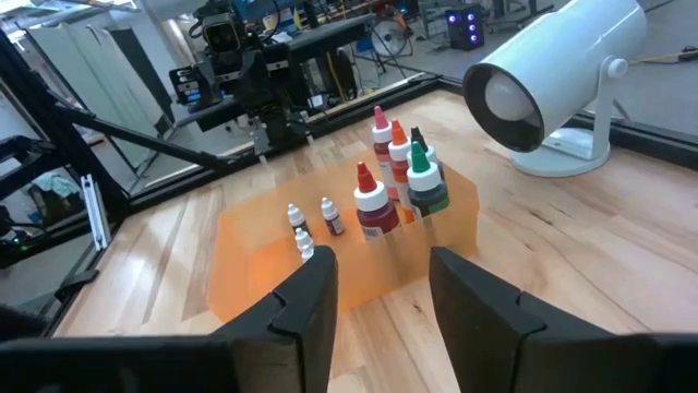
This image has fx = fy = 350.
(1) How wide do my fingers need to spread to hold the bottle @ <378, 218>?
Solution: 2.7 centimeters
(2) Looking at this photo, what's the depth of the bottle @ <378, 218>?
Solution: 29.8 centimeters
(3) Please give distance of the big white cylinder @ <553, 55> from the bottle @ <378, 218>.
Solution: 22.5 centimeters
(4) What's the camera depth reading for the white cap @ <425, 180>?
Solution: 29.5 centimeters
